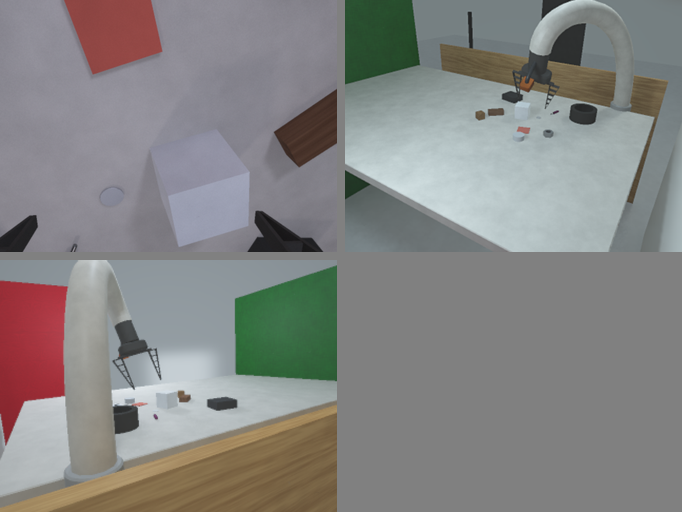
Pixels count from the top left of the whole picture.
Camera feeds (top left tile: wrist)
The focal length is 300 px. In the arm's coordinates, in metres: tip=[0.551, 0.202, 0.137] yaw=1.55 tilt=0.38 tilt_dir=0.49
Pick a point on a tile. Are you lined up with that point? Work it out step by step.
Tile: pixel (115, 31)
Spot straight below the gripper: (122, 133)
Gap right in the image: about -0.001 m
Gap up in the image: about 0.071 m
Image right, in the arm's axes = (cos(yaw), sin(yaw)) = (cos(1.55), sin(1.55)) = (0.021, 1.000)
Image up, in the arm's axes = (-sin(yaw), cos(yaw)) = (-1.000, 0.021)
Move = gap right * image right + gap up * image up = -0.001 * (0.021, 1.000) + 0.071 * (-1.000, 0.021) = (-0.071, 0.000) m
Goal = tip + move = (0.551, 0.202) + (-0.071, 0.000) = (0.480, 0.202) m
Distance to move = sqrt((-0.071)^2 + 0.000^2) = 0.071 m
Lined up (within 0.02 m)? 0.071 >= 0.02, so no
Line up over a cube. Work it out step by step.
Cube: pixel (202, 186)
Spot straight below the gripper: (122, 133)
Gap right in the image: about 0.041 m
Gap up in the image: about -0.013 m
Image right, in the arm's axes = (cos(yaw), sin(yaw)) = (cos(1.55), sin(1.55)) = (0.021, 1.000)
Image up, in the arm's axes = (-sin(yaw), cos(yaw)) = (-1.000, 0.021)
Move = gap right * image right + gap up * image up = 0.041 * (0.021, 1.000) + (-0.013) * (-1.000, 0.021) = (0.014, 0.041) m
Goal = tip + move = (0.551, 0.202) + (0.014, 0.041) = (0.565, 0.243) m
Distance to move = sqrt(0.014^2 + 0.041^2) = 0.043 m
Lined up already (within 0.02 m)? 0.043 >= 0.02, so no
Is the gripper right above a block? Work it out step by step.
Block: pixel (318, 127)
Spot straight below the gripper: (122, 133)
Gap right in the image: about 0.146 m
Gap up in the image: about -0.004 m
Image right, in the arm's axes = (cos(yaw), sin(yaw)) = (cos(1.55), sin(1.55)) = (0.021, 1.000)
Image up, in the arm's axes = (-sin(yaw), cos(yaw)) = (-1.000, 0.021)
Move = gap right * image right + gap up * image up = 0.146 * (0.021, 1.000) + (-0.004) * (-1.000, 0.021) = (0.007, 0.146) m
Goal = tip + move = (0.551, 0.202) + (0.007, 0.146) = (0.558, 0.348) m
Distance to move = sqrt(0.007^2 + 0.146^2) = 0.146 m
Lined up (within 0.02 m)? 0.146 >= 0.02, so no
